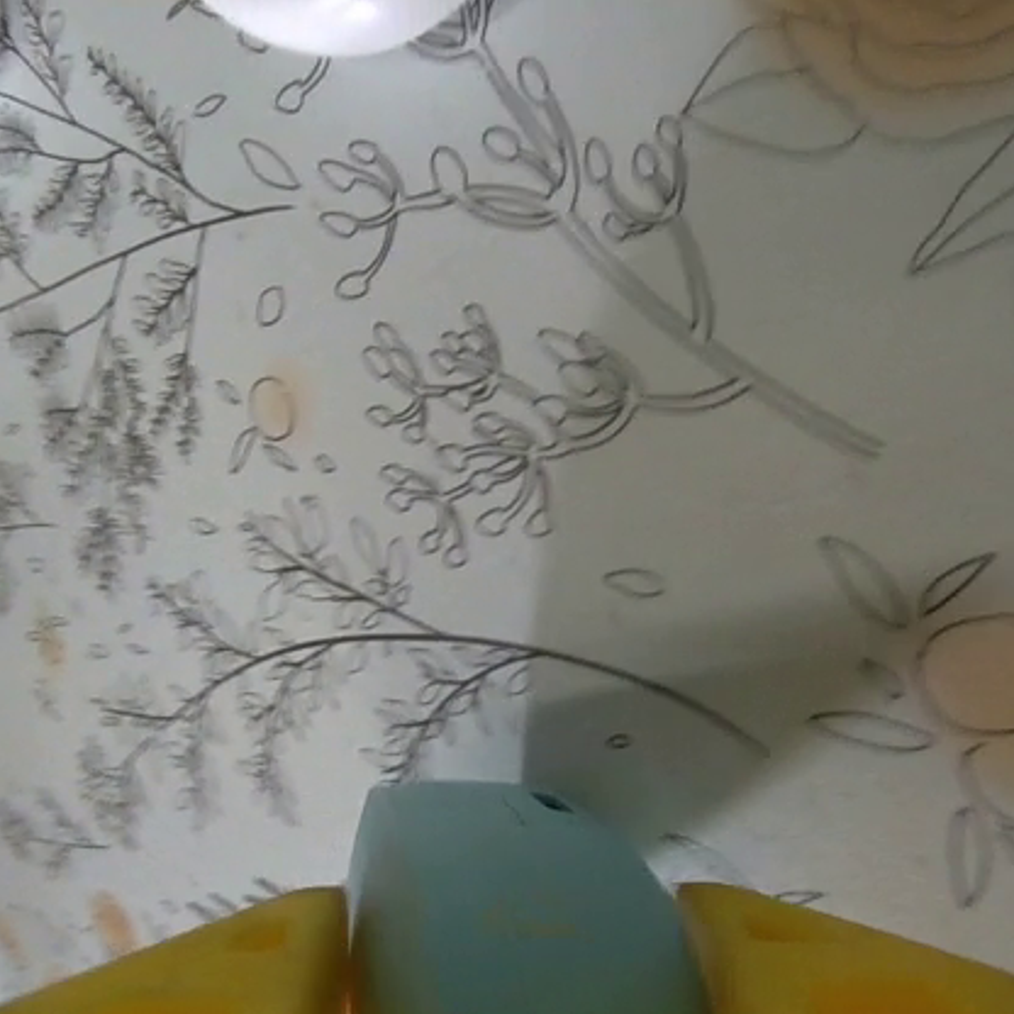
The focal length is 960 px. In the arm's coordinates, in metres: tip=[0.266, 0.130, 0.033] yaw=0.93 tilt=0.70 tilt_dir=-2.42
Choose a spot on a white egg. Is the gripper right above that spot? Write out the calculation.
White egg: at (327, 23)
Where the gripper would land: (516, 934)
Error right in the image ≈ -0.026 m
Error up in the image ≈ 0.084 m
Image right, in the arm's axes = (cos(yaw), sin(yaw)) = (cos(0.93), sin(0.93)) = (0.598, 0.802)
Image up, in the arm's axes = (-sin(yaw), cos(yaw)) = (-0.802, 0.598)
Move = error right × image right + error up × image up = -0.026 × (0.598, 0.802) + 0.084 × (-0.802, 0.598) = (-0.083, 0.029) m
Target = tip + move = (0.266, 0.130) + (-0.083, 0.029) = (0.183, 0.159) m
Distance to move = √((-0.083)² + 0.029²) = 0.088 m
Lined up (within 0.02 m)? 0.088 ≥ 0.02, so no
